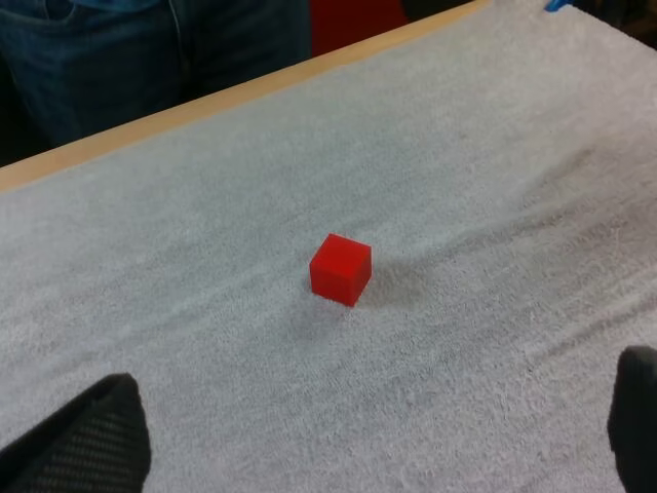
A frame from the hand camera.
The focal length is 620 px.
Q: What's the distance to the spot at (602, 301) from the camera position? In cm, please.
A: 52.1 cm
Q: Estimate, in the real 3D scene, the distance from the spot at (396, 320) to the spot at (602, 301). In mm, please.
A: 171 mm
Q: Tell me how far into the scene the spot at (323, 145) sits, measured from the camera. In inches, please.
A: 26.5 in
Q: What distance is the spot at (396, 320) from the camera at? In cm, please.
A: 51.7 cm
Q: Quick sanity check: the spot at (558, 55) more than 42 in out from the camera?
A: Nope
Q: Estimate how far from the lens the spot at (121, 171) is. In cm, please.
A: 65.9 cm
